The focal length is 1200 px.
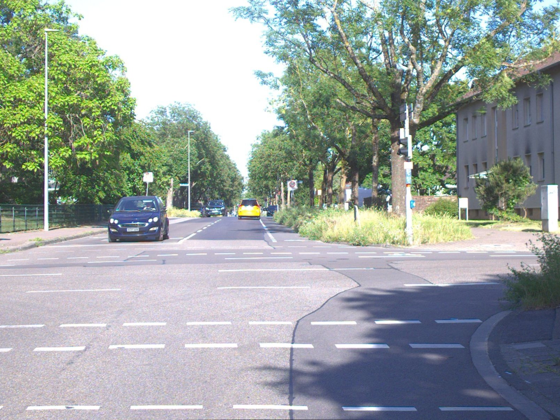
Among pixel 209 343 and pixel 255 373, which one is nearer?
pixel 255 373

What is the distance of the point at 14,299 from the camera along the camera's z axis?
669 inches

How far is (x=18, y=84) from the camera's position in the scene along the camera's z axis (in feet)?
169

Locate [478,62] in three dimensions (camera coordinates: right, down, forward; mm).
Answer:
(5713, -4224, 34517)

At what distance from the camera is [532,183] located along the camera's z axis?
4646cm

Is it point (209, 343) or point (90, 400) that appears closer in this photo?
point (90, 400)

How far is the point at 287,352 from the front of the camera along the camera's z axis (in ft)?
36.4

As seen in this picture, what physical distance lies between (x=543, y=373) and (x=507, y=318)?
13.1 ft

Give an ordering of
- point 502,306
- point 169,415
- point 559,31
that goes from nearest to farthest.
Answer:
point 169,415 < point 502,306 < point 559,31

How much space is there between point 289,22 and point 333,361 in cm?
2996

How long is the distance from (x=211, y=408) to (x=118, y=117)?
47.2m

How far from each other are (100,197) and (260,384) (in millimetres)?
69982

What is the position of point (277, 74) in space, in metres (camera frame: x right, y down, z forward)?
(-0.11, -6.39, 56.79)

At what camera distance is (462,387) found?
9.34 metres

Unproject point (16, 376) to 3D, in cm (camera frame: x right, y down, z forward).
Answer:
(-214, 134, 973)

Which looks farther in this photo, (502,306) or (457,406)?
(502,306)

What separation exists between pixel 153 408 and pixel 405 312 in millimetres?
6674

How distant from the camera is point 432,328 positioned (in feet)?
42.8

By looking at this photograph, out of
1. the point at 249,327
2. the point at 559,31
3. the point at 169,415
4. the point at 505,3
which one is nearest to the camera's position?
the point at 169,415

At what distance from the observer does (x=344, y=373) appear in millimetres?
9902

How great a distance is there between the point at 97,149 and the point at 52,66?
6953 millimetres

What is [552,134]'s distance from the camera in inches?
2227

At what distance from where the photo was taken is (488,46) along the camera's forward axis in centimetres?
3434
